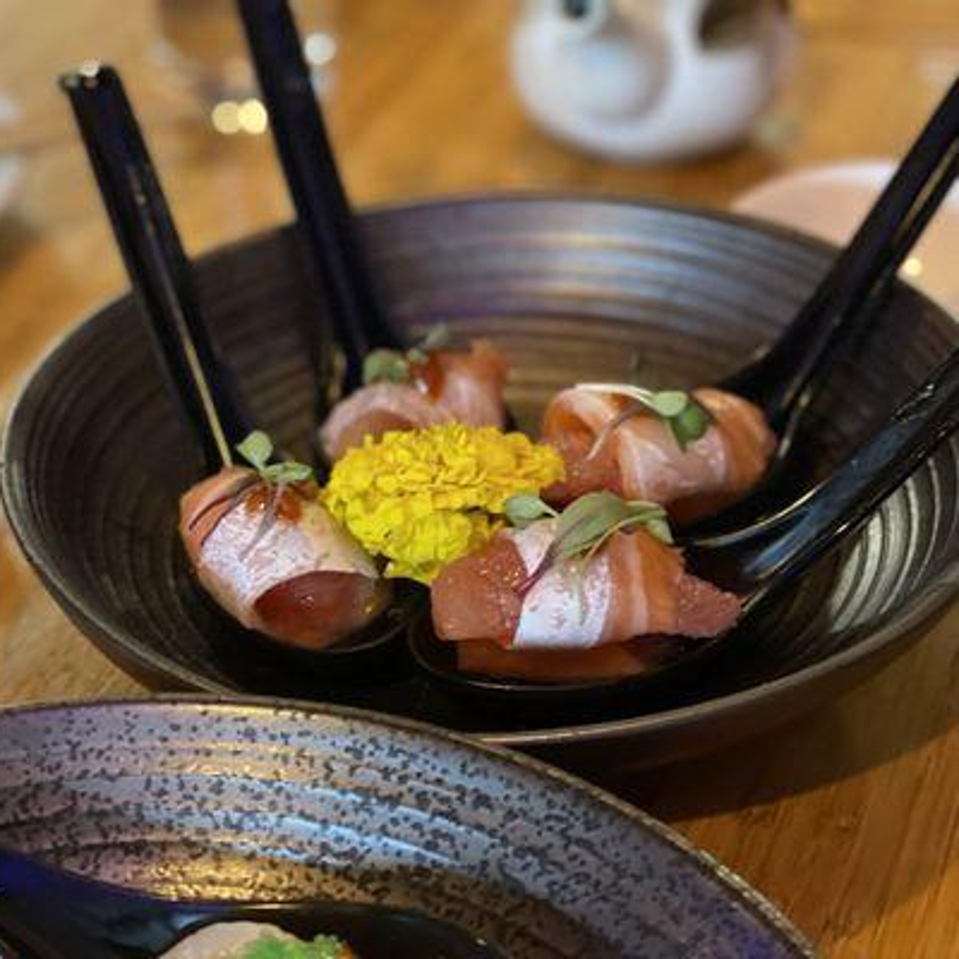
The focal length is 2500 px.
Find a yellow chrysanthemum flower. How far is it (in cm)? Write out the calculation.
Location: (435, 492)
Endpoints: (336, 516), (559, 459)
Size in pixels = √((559 - 336)² + (516 - 459)²) = 230 px
True size ≈ 5.1 cm
Depth = focal length × true size / size in pixels = 2500 × 5.1 / 230 = 55.4 cm
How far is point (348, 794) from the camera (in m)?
0.475
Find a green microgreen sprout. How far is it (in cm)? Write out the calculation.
Location: (665, 408)
Endpoints: (578, 384), (708, 427)
Size in pixels = √((708 - 578)² + (427 - 384)²) = 137 px
True size ≈ 3.1 cm
Depth = focal length × true size / size in pixels = 2500 × 3.1 / 137 = 56.6 cm
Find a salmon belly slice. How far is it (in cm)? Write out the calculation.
Location: (571, 605)
Endpoints: (432, 612), (739, 600)
Size in pixels = √((739 - 432)² + (612 - 600)²) = 307 px
True size ≈ 6.5 cm
Depth = focal length × true size / size in pixels = 2500 × 6.5 / 307 = 52.9 cm
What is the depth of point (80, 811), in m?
0.483
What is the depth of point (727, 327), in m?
0.649
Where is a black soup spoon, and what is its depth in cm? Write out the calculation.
Location: (192, 336)
Endpoints: (73, 77), (370, 677)
Size in pixels = √((370 - 73)² + (677 - 77)²) = 669 px
True size ≈ 16.1 cm
Depth = focal length × true size / size in pixels = 2500 × 16.1 / 669 = 60.2 cm
